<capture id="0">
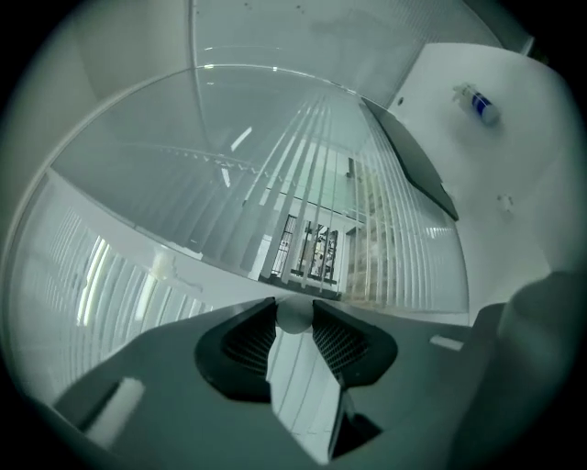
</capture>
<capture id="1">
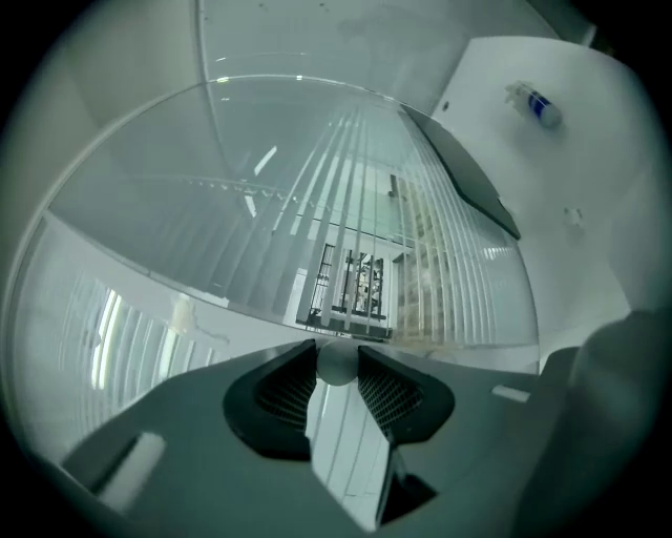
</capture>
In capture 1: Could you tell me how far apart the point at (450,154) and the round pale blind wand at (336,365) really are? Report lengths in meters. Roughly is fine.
Roughly 0.51 m
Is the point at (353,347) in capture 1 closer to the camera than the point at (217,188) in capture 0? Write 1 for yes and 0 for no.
1
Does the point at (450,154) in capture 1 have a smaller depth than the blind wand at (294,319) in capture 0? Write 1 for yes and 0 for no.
0
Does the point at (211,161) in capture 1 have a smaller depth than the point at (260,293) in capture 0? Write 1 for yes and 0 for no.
0
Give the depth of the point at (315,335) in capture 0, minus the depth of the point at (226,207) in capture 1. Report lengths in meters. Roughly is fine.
-0.07 m
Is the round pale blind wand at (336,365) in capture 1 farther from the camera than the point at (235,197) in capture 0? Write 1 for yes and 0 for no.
0
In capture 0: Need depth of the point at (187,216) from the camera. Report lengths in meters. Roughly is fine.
Roughly 0.15 m
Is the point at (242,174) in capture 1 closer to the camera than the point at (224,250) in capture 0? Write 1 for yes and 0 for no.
0
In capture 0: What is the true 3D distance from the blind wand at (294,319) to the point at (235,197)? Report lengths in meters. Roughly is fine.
Roughly 0.16 m
